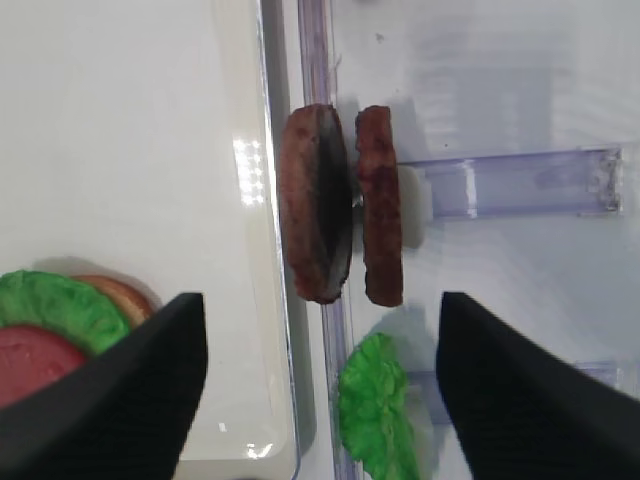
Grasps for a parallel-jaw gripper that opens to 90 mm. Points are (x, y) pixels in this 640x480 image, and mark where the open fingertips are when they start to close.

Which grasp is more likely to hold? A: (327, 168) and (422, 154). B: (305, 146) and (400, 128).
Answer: A

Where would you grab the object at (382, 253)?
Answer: [[335, 207], [422, 201]]

